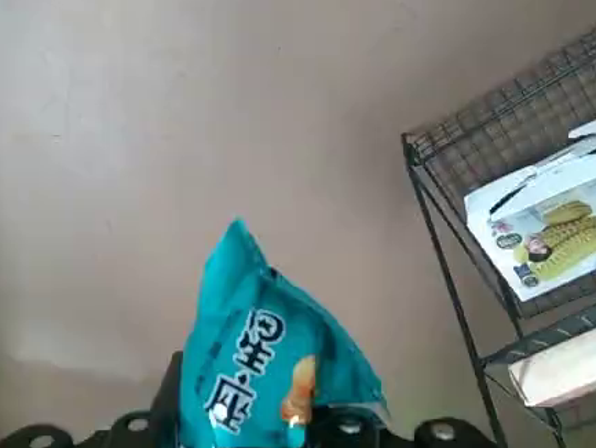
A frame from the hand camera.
Given the spot at (591, 8) and the spot at (437, 237), return the one farther from the camera.
the spot at (437, 237)
Which one is less deep in the scene, the spot at (127, 157) or the spot at (185, 335)?
the spot at (127, 157)
Camera distance of the spot at (192, 146), in cm?
about 49.0 cm
Is the separation between the spot at (69, 323) and the camera under 100 cm? True or false?
true
What distance is the spot at (240, 112) from the camera at, in cm?
about 46.7 cm
How far apart, point to point, are the spot at (127, 157) and the spot at (185, 335), in cm?
about 21.9 cm
What is the direct line distance between the spot at (240, 112) and the spot at (591, 8), in cm?
about 28.5 cm
What is the true 3D distance from the spot at (69, 323) to the spot at (192, 146), in cm?
about 28.9 cm
